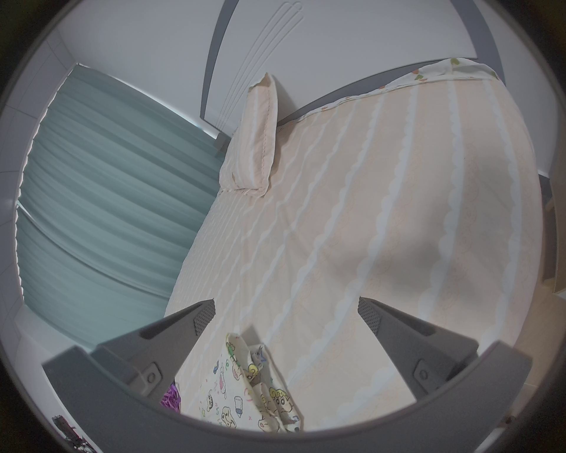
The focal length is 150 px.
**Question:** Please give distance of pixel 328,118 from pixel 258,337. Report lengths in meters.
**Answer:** 0.546 meters.

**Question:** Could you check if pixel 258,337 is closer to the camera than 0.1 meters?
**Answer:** No.

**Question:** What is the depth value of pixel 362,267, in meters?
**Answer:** 0.162 meters.

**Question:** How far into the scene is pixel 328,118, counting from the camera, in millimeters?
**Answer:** 369 millimeters.

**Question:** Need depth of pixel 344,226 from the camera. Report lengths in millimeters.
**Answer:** 203 millimeters.

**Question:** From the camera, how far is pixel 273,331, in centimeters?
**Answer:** 20.9 centimeters.

